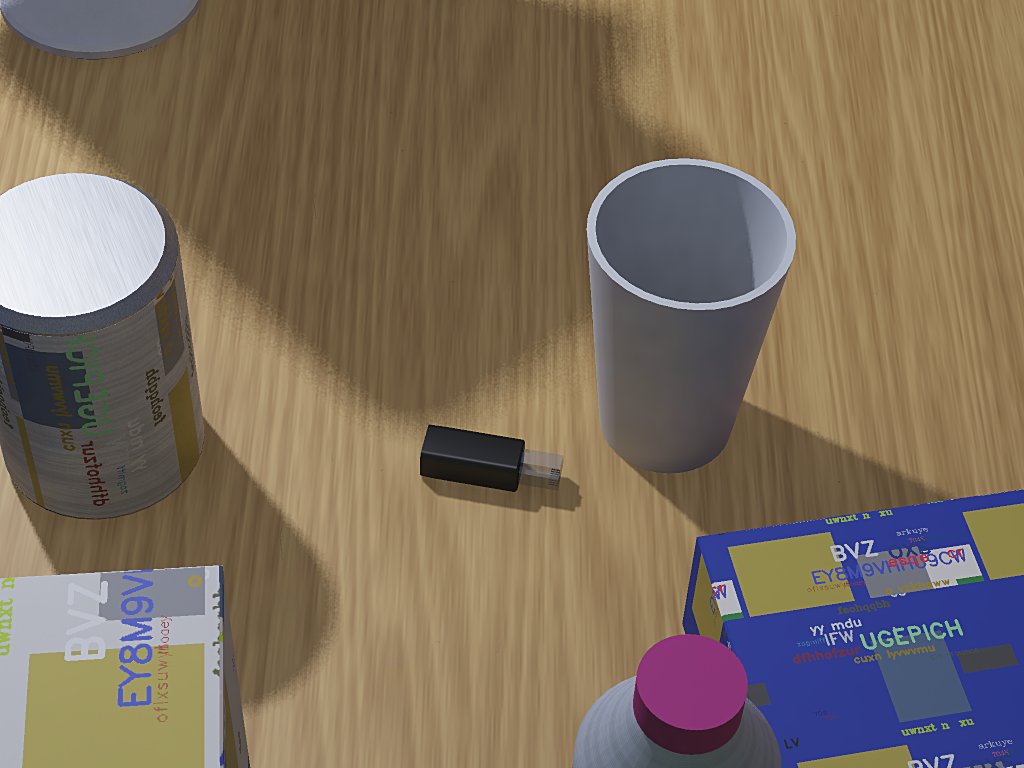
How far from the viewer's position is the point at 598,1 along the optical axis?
947 millimetres

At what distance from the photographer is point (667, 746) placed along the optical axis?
1.828ft

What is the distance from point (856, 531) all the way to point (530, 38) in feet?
1.08

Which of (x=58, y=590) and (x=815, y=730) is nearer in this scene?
(x=58, y=590)

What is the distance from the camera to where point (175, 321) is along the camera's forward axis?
0.70m

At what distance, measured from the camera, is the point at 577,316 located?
0.82 metres

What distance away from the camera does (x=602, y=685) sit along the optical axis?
71.6cm

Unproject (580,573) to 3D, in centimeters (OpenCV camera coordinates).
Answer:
(2.5, 6.8, 74.5)

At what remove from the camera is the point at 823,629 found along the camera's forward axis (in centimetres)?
66.9

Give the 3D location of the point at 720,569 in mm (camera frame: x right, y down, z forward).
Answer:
(69, 61, 682)

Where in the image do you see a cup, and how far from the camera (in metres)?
(670,346), 0.708 metres

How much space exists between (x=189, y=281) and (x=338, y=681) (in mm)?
197

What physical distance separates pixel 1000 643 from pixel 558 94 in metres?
0.35

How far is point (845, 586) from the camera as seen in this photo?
0.68m

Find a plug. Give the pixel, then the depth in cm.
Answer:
[486, 460], 75.8 cm

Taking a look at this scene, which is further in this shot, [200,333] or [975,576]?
[200,333]

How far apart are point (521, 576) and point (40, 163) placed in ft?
0.94

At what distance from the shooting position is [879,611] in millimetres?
674

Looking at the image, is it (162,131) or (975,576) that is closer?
(975,576)
